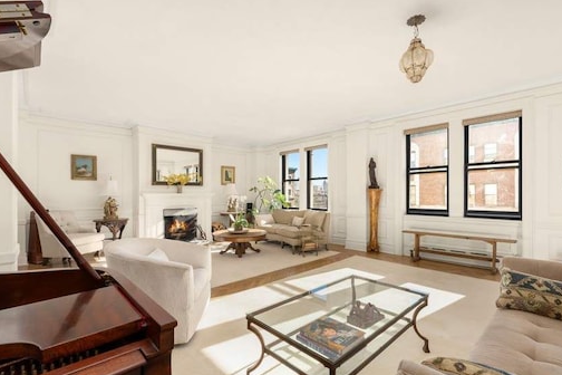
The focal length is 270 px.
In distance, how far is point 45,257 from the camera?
4540 mm

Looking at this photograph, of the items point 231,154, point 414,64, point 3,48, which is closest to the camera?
point 3,48

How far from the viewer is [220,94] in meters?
4.23

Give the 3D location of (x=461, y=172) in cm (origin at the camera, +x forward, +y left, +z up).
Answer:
(441, -310, 25)

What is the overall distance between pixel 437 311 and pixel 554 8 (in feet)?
9.32

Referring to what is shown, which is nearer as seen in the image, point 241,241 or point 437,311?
point 437,311

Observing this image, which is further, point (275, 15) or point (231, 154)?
point (231, 154)

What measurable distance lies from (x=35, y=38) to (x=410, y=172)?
5.41 meters

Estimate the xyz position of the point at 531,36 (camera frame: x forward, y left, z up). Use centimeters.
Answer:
(251, -245, 147)

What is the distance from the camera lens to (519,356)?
122 centimetres

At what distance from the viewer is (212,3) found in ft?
7.42

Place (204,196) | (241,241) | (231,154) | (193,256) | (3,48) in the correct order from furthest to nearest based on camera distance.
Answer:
(231,154)
(204,196)
(241,241)
(193,256)
(3,48)

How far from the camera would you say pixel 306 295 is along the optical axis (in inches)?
91.1

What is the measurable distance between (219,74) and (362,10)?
194cm

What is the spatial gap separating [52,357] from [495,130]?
5.50m

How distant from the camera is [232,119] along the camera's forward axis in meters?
5.65

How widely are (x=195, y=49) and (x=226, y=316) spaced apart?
2739 mm

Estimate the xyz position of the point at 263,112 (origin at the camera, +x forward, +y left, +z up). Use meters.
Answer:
(5.10, 0.29, 1.39)

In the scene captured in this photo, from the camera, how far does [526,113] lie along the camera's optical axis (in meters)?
3.74

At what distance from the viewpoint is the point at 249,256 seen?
5.14 meters

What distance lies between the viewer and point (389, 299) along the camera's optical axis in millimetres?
2242

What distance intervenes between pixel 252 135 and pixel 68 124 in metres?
3.66

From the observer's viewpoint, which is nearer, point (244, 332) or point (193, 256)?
point (244, 332)
